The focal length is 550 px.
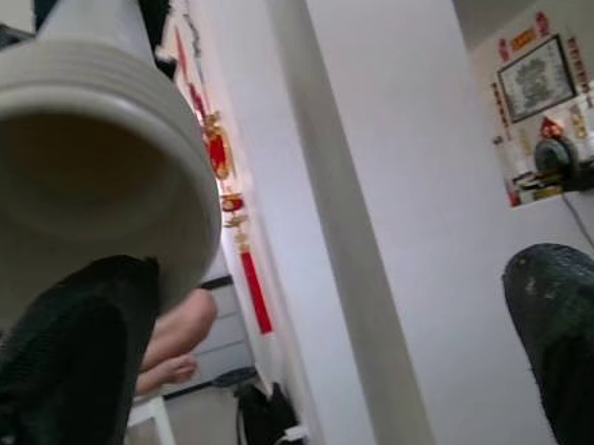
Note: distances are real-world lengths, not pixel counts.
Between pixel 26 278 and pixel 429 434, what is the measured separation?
0.191 meters

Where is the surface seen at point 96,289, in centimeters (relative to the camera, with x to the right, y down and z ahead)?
(-2.7, 0.9, 7.4)

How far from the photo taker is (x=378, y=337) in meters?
0.240

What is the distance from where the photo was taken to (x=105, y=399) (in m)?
0.075

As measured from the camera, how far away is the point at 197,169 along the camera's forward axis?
0.087m

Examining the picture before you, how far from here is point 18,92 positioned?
0.072m

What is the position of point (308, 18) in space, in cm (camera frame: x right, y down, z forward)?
(0.6, -10.0, 26.5)

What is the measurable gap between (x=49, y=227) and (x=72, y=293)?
41 mm

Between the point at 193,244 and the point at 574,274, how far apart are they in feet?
0.205

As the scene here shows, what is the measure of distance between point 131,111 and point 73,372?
0.036 meters

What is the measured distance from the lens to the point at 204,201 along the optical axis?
0.305 ft

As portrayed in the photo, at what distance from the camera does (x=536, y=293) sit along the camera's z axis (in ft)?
0.286

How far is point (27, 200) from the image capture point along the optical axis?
0.347ft

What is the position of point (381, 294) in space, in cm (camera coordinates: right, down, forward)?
(3.8, 3.2, 24.5)

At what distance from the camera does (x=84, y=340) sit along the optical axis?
69mm

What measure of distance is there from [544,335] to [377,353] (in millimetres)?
161

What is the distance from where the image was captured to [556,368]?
79 mm

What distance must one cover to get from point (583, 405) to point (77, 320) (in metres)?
0.067
